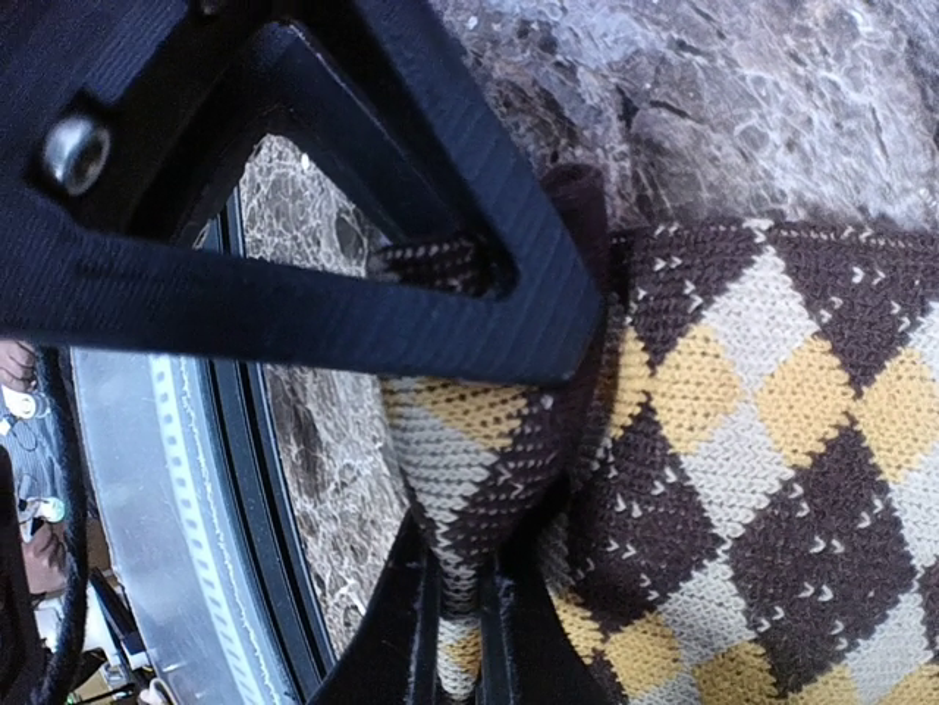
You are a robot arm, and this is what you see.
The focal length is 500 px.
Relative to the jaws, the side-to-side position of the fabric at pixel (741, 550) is four centimetres right.
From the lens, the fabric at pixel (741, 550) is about six centimetres away.
